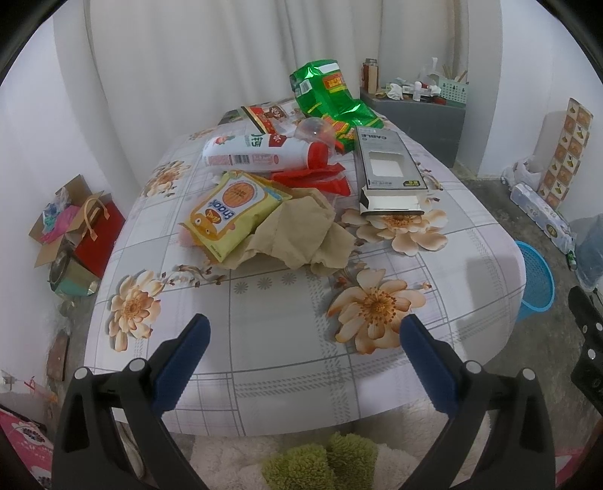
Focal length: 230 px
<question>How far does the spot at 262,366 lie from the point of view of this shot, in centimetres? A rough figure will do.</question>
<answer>18 cm</answer>
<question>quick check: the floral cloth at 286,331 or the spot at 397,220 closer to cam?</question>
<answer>The floral cloth at 286,331</answer>
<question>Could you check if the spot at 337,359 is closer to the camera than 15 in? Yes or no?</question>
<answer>Yes</answer>
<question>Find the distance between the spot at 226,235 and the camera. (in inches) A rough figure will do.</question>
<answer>8 in</answer>
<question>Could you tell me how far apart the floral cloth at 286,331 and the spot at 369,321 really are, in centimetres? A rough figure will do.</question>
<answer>7 cm</answer>
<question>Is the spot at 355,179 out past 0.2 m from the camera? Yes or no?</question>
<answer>Yes</answer>
